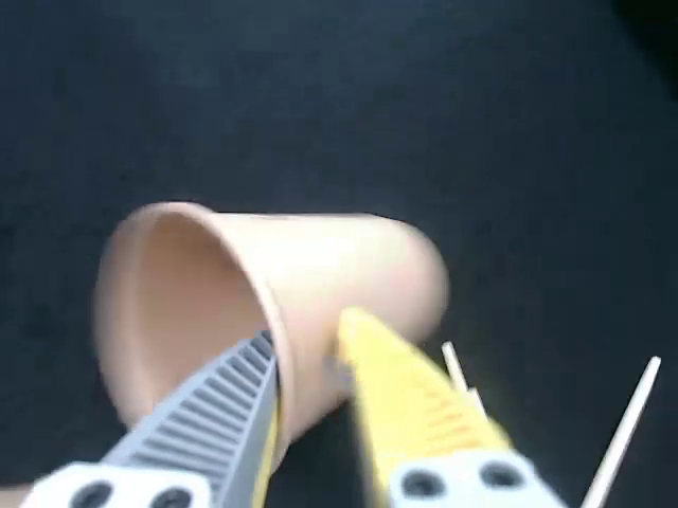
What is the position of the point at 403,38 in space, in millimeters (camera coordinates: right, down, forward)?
(36, -99, 228)

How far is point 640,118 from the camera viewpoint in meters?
0.269

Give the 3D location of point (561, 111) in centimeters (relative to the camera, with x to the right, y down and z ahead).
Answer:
(12.2, -7.1, 25.1)

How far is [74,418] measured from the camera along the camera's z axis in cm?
15.5

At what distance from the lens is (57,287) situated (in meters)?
0.160

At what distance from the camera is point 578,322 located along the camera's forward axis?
0.226 metres

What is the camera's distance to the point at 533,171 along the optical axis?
0.236m

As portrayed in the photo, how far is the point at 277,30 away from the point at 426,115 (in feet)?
0.250

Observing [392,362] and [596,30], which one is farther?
[596,30]

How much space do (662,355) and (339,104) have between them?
200mm

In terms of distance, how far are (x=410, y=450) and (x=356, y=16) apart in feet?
0.650

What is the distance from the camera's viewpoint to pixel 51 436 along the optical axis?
0.152 metres

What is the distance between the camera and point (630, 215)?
0.823ft

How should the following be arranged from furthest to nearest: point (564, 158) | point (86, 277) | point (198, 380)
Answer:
point (564, 158), point (86, 277), point (198, 380)

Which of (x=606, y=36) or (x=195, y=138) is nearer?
(x=195, y=138)

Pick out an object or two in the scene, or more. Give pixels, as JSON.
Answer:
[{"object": "tipped cup", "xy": [274, 274]}]

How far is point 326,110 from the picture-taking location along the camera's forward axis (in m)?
0.207

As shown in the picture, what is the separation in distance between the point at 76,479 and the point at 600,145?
0.272m
